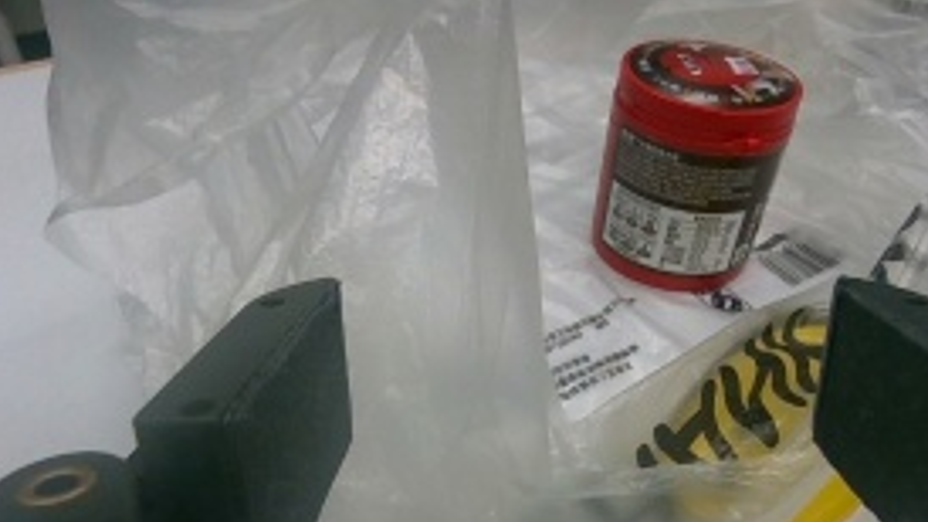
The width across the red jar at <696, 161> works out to 2.3 inches.
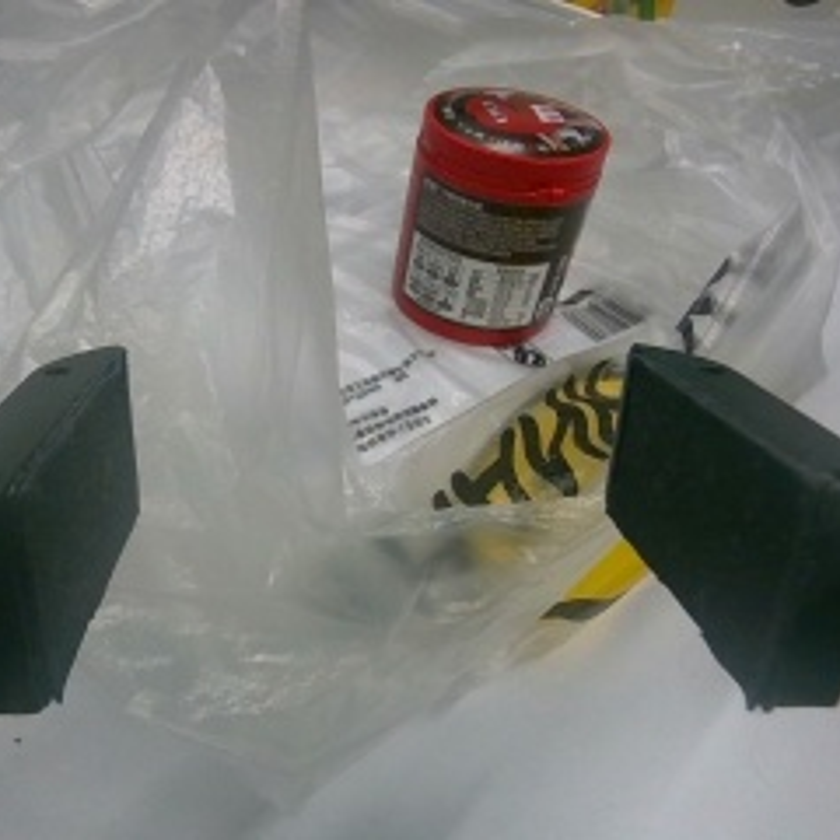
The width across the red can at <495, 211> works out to 2.3 inches.
